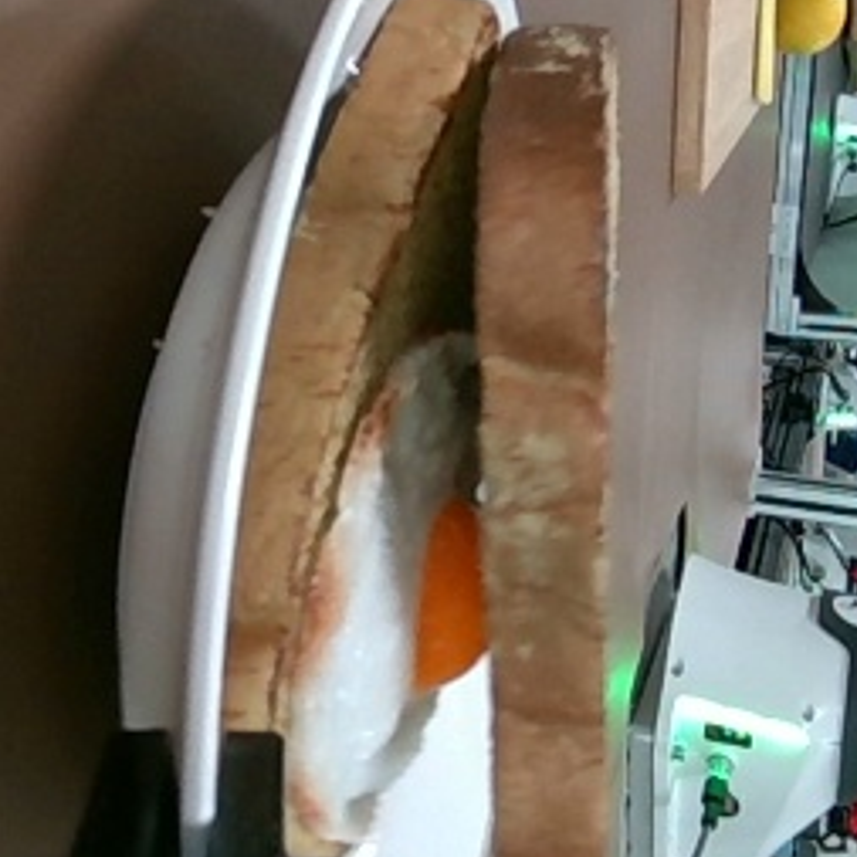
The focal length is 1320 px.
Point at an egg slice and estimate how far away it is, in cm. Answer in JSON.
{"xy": [394, 594], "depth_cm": 19.3}
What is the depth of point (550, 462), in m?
0.17
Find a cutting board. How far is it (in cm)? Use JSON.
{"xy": [726, 69], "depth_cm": 77.3}
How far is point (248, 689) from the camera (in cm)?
15.6
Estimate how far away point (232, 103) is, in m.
0.23
